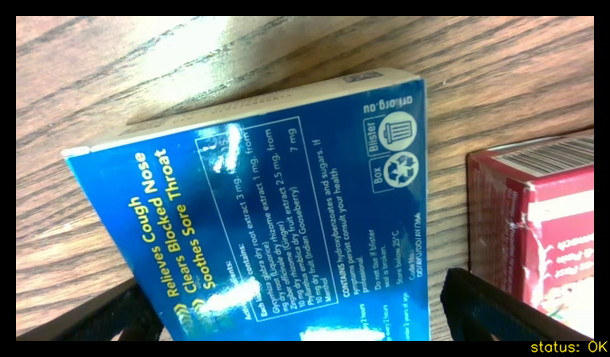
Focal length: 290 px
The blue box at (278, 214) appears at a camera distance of 3 in.
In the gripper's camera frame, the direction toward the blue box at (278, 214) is up.
